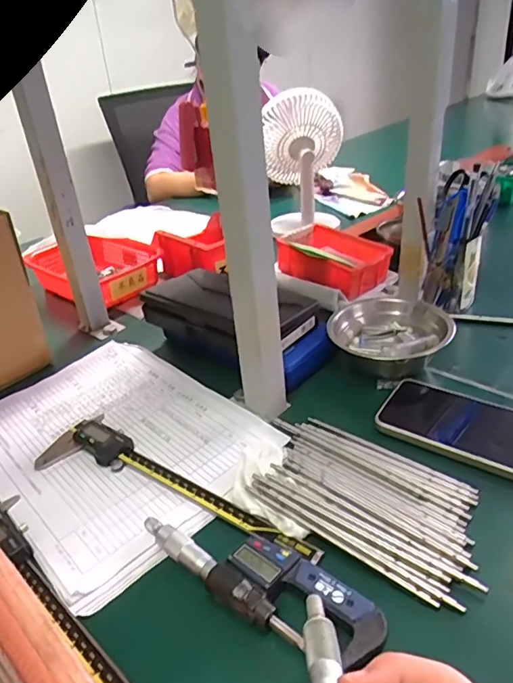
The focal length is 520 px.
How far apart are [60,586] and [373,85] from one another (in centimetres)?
168.0

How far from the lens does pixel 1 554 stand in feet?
1.031

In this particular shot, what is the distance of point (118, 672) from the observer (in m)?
0.320

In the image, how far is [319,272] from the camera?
2.332 ft

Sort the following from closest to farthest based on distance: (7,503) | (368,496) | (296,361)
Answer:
(368,496)
(7,503)
(296,361)

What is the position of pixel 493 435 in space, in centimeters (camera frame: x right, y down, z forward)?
(22.4, 8.9, 49.3)

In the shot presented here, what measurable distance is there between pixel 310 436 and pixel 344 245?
1.192 feet

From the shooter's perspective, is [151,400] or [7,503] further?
[151,400]

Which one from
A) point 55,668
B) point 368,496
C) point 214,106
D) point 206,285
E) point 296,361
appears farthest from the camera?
point 206,285

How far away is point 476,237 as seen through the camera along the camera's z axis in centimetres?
60.9

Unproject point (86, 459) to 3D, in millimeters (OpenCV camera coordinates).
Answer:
(-158, 110, 485)

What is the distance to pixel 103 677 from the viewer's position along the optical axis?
0.318 metres

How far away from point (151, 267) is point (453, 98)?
1.721m

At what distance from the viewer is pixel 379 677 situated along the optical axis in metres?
0.244

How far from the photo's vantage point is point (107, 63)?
145.8cm

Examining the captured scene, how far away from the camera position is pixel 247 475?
43.6 centimetres

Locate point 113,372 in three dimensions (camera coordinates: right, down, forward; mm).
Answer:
(-164, 36, 597)

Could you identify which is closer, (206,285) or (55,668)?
(55,668)

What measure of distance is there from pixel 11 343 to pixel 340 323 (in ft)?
1.204

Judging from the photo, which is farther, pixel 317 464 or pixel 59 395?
pixel 59 395

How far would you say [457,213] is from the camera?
59.7 centimetres

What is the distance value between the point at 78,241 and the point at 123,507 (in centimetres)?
34.8

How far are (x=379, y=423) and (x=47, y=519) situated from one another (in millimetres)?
298
